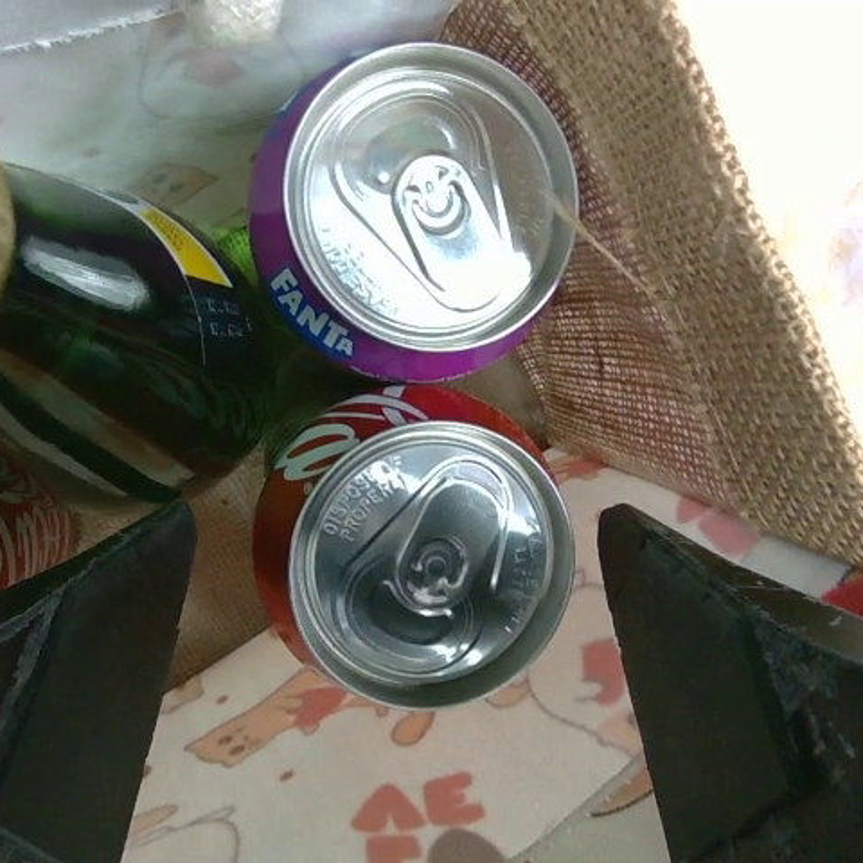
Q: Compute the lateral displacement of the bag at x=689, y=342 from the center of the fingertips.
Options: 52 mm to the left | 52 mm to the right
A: 52 mm to the right
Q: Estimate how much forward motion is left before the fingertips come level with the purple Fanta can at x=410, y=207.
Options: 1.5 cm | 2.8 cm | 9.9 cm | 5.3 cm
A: 2.8 cm
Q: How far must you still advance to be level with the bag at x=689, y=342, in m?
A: 0.012 m.
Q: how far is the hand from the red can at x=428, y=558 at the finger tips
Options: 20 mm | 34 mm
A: 20 mm
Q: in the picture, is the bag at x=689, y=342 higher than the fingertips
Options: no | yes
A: yes
